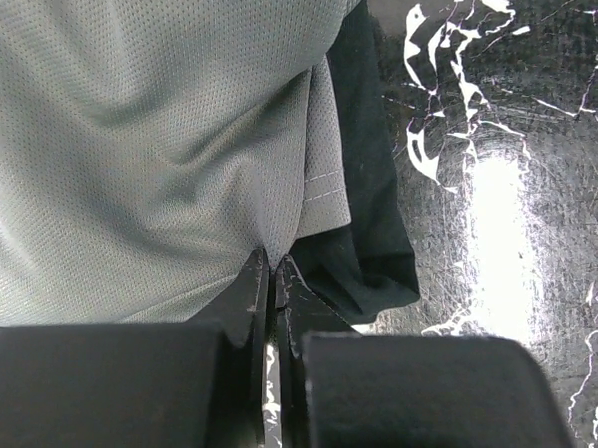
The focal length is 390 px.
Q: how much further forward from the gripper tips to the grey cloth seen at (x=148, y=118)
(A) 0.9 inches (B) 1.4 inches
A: (B)
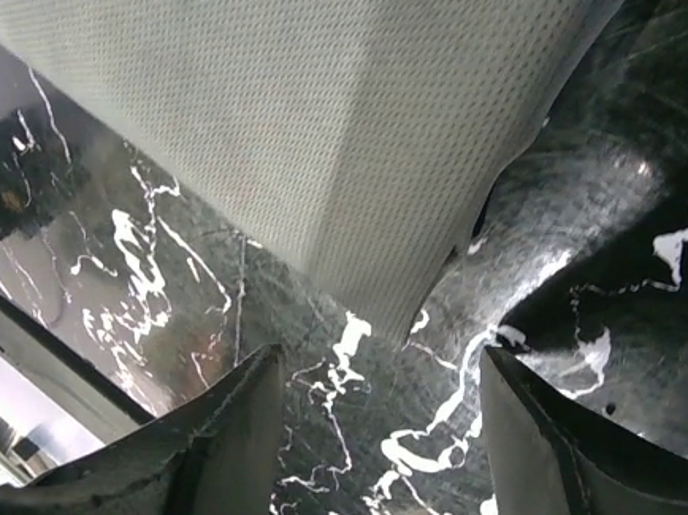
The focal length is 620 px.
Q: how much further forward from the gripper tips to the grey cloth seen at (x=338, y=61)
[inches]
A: 0.4 inches
